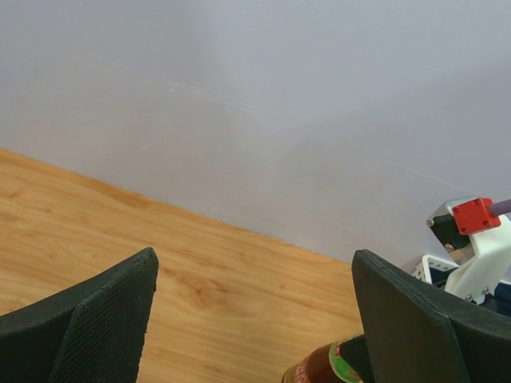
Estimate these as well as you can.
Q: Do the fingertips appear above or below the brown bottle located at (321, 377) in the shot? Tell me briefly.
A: In the shot, the fingertips are above the brown bottle located at (321, 377).
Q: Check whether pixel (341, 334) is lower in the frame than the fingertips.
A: Yes.
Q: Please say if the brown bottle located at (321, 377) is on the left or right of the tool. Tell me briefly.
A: To grasp the brown bottle located at (321, 377), the jaws have to slide right.
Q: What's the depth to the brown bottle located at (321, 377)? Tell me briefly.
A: The estimated depth of the brown bottle located at (321, 377) from the camera is 371 millimeters.
